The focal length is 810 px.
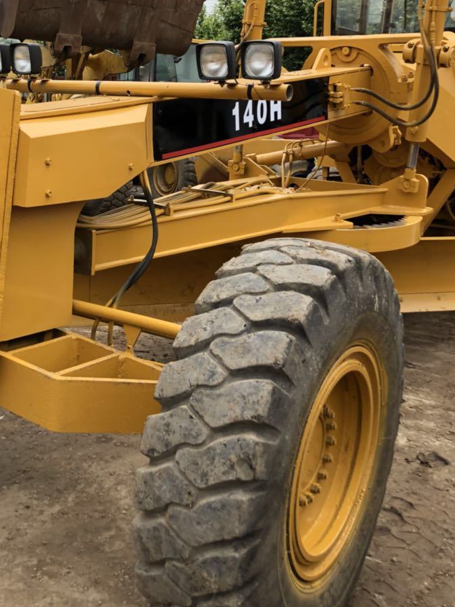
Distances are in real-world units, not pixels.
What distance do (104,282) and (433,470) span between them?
1915 millimetres

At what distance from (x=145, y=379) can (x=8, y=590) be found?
2.99 ft

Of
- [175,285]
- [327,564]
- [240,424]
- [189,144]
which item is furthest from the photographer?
[175,285]

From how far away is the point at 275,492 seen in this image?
2263 millimetres

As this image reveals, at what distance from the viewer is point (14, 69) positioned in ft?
11.8

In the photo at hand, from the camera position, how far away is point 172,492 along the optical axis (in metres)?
2.24

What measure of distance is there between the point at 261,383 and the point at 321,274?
46cm

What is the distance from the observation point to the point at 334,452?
303cm

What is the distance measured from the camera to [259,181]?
4.58m

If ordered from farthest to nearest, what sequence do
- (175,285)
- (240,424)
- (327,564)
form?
(175,285) > (327,564) > (240,424)

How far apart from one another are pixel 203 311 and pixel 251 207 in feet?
5.15

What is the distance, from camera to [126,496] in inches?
144

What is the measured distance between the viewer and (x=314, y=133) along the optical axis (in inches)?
207

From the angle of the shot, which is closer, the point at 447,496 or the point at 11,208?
the point at 11,208

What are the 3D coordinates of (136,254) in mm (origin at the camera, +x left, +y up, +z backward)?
(387, 208, -3413)

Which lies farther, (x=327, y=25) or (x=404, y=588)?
(x=327, y=25)

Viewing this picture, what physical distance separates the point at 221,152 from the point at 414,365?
219cm

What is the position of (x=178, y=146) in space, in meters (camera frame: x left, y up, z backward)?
(0.21, 0.68, -3.45)

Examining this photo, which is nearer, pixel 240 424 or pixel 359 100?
pixel 240 424

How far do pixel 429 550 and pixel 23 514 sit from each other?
1697mm

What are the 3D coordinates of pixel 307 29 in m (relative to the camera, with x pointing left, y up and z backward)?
(-1.70, 5.80, -16.92)

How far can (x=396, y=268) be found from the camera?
5.42 metres

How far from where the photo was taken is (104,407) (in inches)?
109
